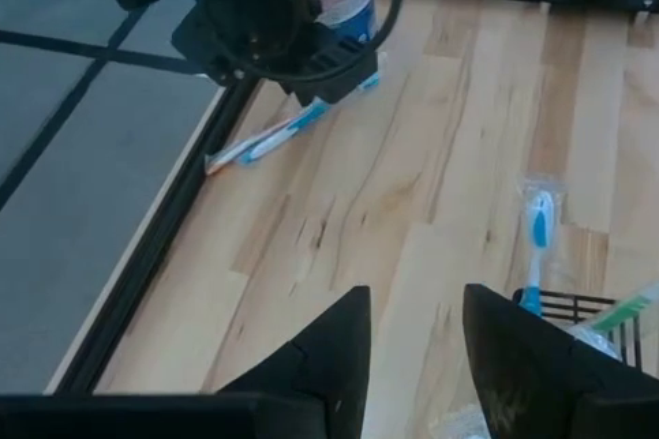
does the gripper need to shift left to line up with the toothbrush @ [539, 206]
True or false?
False
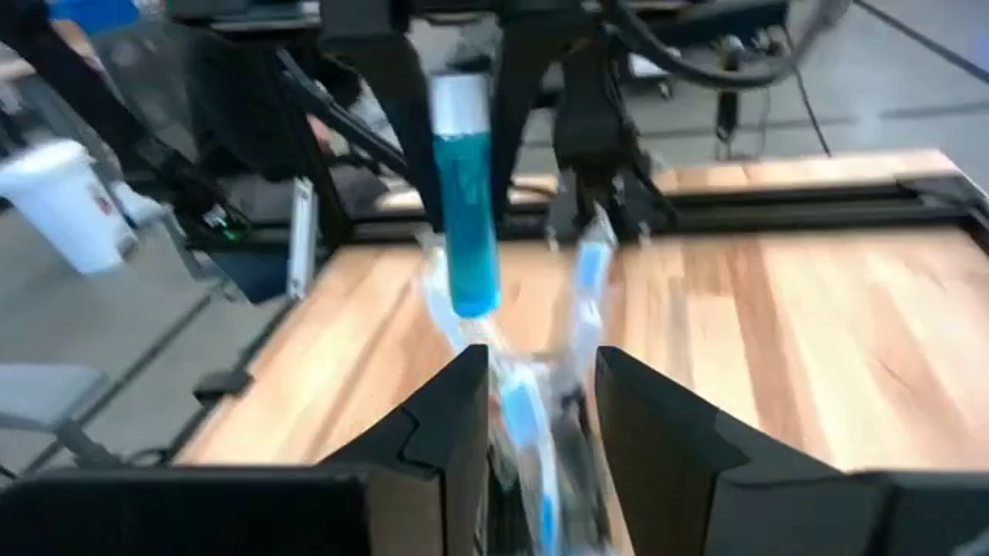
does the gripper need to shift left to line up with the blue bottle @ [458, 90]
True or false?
True
